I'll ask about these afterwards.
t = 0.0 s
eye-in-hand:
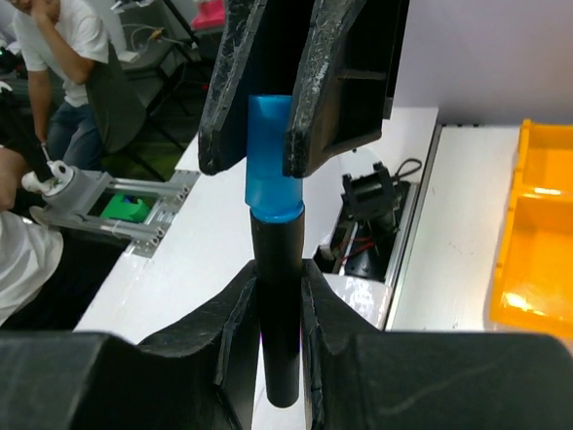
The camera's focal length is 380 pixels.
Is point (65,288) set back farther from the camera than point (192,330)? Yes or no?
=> yes
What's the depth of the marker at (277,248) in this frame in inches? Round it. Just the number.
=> 4
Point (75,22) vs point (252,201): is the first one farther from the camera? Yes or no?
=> yes
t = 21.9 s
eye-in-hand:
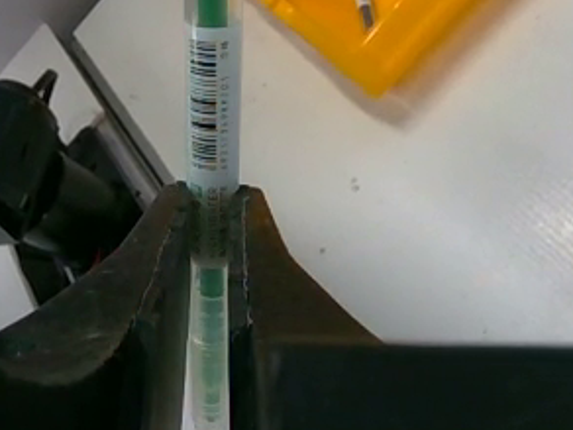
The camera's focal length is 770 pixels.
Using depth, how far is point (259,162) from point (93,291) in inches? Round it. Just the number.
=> 15
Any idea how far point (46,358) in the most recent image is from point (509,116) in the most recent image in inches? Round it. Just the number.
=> 14
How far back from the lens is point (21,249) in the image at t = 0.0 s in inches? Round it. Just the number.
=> 39
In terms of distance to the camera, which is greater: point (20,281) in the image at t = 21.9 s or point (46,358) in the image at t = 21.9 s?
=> point (20,281) in the image at t = 21.9 s
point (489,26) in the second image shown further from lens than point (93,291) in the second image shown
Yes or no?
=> yes
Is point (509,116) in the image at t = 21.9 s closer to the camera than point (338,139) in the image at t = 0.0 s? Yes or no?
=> no
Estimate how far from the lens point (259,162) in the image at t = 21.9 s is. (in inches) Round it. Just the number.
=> 19
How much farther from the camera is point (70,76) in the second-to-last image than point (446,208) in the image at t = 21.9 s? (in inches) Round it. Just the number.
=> 51
